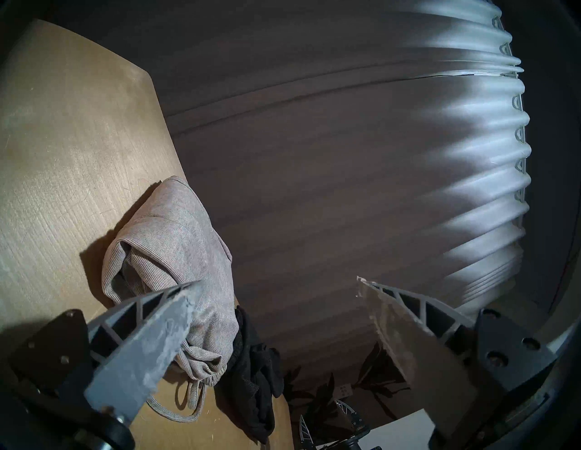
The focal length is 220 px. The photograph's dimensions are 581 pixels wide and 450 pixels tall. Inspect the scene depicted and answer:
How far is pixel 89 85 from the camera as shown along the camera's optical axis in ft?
0.715

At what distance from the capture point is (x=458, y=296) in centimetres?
150.0

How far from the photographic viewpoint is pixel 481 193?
1239 millimetres

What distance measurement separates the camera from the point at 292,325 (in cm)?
133.8

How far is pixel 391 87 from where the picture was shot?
967 millimetres

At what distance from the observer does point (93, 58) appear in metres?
0.224

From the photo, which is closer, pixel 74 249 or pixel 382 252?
pixel 74 249

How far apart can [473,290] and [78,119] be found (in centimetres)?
223.9

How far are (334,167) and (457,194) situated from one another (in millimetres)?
823

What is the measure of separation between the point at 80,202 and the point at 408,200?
1.334 metres

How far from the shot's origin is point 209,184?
1000 mm

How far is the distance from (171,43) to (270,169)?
0.678 meters

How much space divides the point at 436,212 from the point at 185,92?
1.448 m

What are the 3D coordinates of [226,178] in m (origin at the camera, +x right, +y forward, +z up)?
(-0.270, 1.002, 0.208)

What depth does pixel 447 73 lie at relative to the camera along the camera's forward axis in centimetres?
96.1

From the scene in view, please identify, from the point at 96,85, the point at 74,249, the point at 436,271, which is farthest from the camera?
the point at 436,271

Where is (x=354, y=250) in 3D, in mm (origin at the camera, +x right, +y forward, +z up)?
(387, 1223, -151)

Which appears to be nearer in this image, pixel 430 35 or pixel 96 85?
pixel 96 85

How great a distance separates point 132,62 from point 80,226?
99.7 centimetres

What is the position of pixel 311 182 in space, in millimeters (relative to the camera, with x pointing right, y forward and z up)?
(128, 1067, 197)

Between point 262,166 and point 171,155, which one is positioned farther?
point 262,166

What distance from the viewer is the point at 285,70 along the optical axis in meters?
0.875

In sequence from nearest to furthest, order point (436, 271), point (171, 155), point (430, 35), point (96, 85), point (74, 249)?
point (74, 249), point (96, 85), point (171, 155), point (430, 35), point (436, 271)
